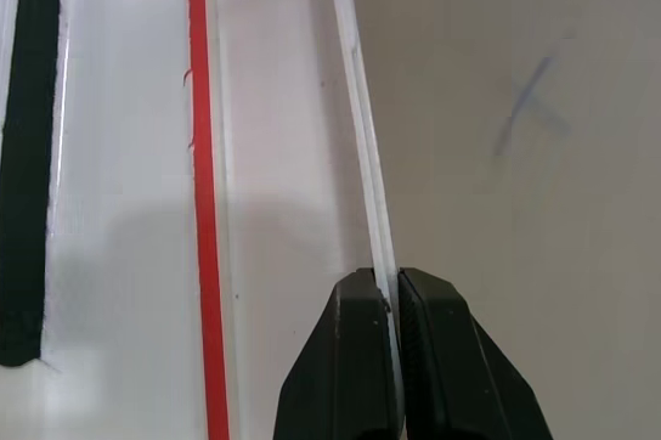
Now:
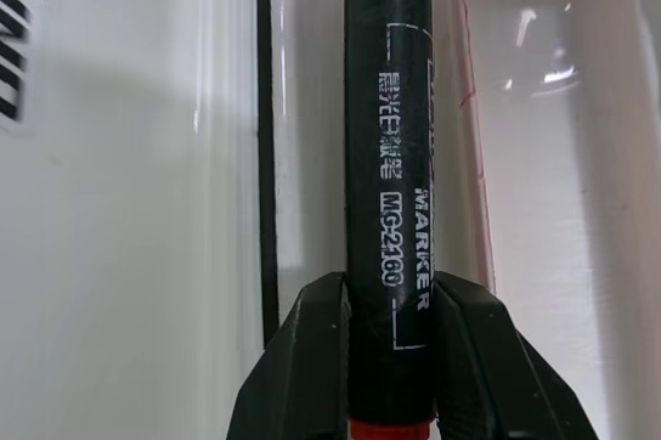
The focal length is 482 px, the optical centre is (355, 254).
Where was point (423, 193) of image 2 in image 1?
moved
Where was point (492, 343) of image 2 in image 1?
on the gripper
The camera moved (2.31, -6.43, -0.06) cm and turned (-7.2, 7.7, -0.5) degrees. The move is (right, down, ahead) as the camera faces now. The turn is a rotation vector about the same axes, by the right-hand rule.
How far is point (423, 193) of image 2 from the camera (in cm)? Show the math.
In image 1: it moved, so can't triangulate
Depth by eye ≈ 9.2 cm
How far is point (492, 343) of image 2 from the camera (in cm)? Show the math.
In image 1: it moves with the camera, so can't triangulate
Depth by eye ≈ 7.0 cm
